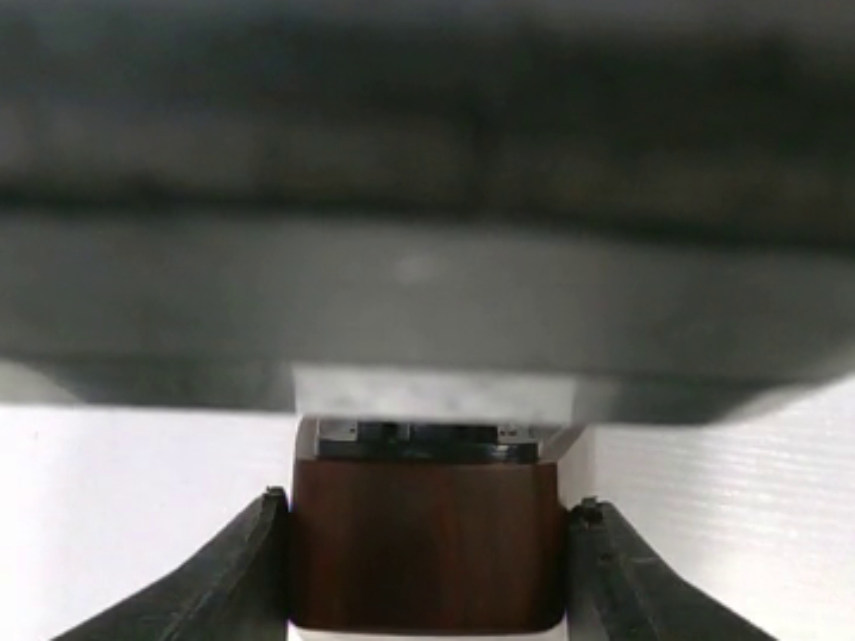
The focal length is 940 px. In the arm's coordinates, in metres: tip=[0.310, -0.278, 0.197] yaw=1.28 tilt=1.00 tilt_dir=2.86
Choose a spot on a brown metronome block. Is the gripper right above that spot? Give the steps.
Brown metronome block: at (403, 546)
Where the gripper would land: (440, 527)
Gap right in the picture ≈ -0.003 m
Gap up in the picture ≈ -0.003 m
Picture right, in the arm's axes = (cos(yaw), sin(yaw)) = (cos(1.28), sin(1.28)) = (0.287, 0.958)
Picture up, in the arm's axes = (-sin(yaw), cos(yaw)) = (-0.958, 0.287)
Move = gap right * picture right + gap up * picture up = -0.003 * (0.287, 0.958) + (-0.003) * (-0.958, 0.287) = (0.002, -0.004) m
New position = tip + move = (0.310, -0.278) + (0.002, -0.004) = (0.312, -0.282) m
Length of the move = sqrt(0.002^2 + (-0.004)^2) = 0.004 m
Lined up (within 0.02 m)? 0.004 < 0.02, so yes
